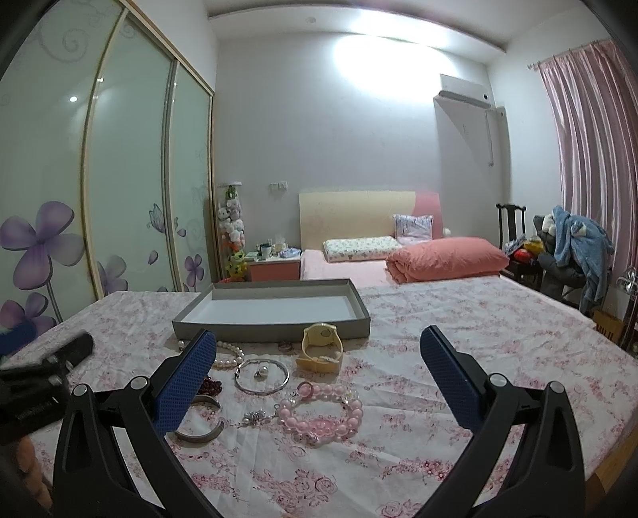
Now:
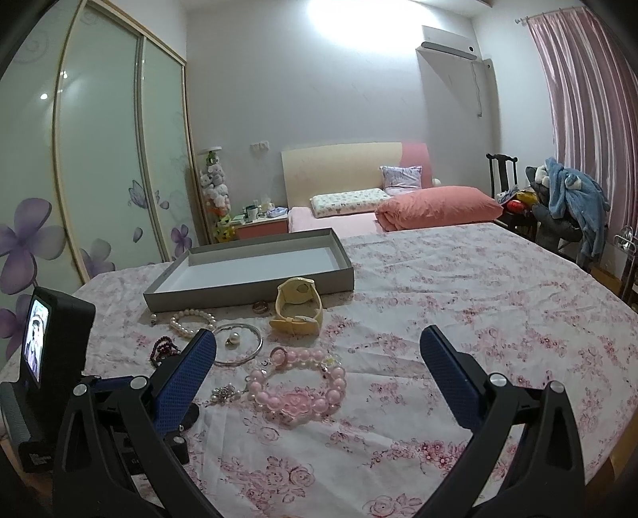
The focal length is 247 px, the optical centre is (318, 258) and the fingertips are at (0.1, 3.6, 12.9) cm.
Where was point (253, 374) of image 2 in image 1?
[282, 402]
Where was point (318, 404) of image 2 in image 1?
[340, 429]
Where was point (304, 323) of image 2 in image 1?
[327, 363]
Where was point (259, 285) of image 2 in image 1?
[285, 327]
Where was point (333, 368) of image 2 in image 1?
[352, 400]
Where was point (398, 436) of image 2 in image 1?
[404, 455]
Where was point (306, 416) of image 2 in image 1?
[329, 438]
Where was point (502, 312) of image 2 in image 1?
[498, 359]
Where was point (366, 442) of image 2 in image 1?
[379, 459]
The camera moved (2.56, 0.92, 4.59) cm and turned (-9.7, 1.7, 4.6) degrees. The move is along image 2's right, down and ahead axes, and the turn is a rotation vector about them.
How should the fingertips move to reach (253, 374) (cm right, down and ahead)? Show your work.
Same point in image 1: (282, 402)
Lens distortion: too large to triangulate
Depth ≈ 20.7 cm
Right of the camera ≈ -6.2 cm
Down from the camera ≈ 10.8 cm
From the fingertips = (right, down, depth) - fingertips = (-6.2, 10.8, 20.7) - (0.1, 3.6, 12.9) = (-6.3, 7.2, 7.8) cm
Would closing now pinch that exact spot? no
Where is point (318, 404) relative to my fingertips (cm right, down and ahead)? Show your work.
Same point in image 1: (340, 429)
Lens distortion: too large to triangulate
Depth ≈ 16.8 cm
Right of the camera ≈ 0.0 cm
Down from the camera ≈ 11.4 cm
From the fingertips = (right, down, depth) - fingertips = (0.0, 11.4, 16.8) - (0.1, 3.6, 12.9) = (-0.1, 7.8, 3.9) cm
Would closing now pinch that exact spot? no
